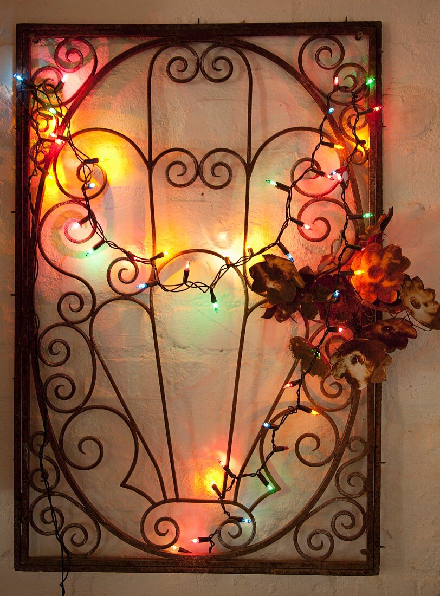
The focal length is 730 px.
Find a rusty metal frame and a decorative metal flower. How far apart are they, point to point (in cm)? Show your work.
Rusty metal frame: pixel (27, 322), depth ≈ 117.6 cm
Decorative metal flower: pixel (380, 272), depth ≈ 108.7 cm
Difference across the image ≈ 55.1 cm
Depth difference = 117.6 - 108.7 = 8.9 cm
Total distance = sqrt(difference across the image^2 + depth difference^2) = sqrt(55.1^2 + 8.9^2) = 55.8 cm
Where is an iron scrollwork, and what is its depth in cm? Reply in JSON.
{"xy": [124, 292], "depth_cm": 118.0}
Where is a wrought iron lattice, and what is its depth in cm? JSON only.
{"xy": [90, 298], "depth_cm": 118.4}
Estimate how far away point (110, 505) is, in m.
1.191
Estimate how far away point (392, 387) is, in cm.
117.9
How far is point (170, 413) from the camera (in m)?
1.186
